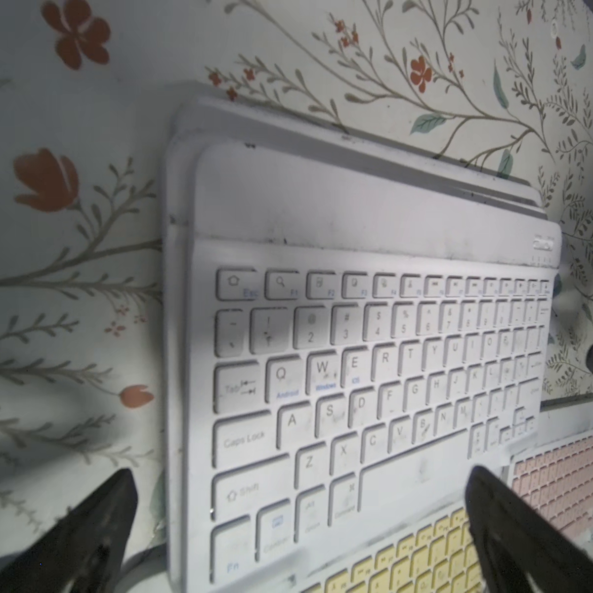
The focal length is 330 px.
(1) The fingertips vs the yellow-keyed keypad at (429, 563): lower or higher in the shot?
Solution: higher
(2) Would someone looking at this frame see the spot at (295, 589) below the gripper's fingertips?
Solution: yes
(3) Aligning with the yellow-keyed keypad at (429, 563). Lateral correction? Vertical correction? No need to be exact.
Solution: 8 centimetres right, 14 centimetres down
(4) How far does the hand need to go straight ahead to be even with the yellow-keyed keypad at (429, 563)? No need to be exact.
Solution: 5 centimetres
